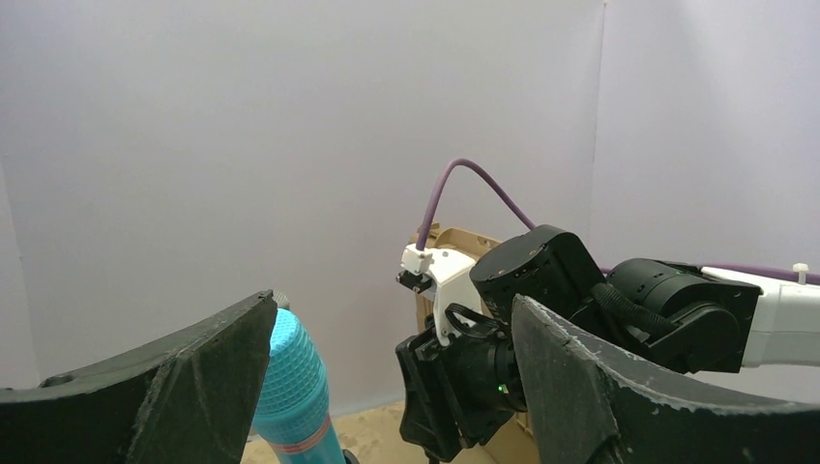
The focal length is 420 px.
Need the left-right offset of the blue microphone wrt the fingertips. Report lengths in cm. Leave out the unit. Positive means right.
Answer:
-5.1
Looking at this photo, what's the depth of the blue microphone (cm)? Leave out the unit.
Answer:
19.5
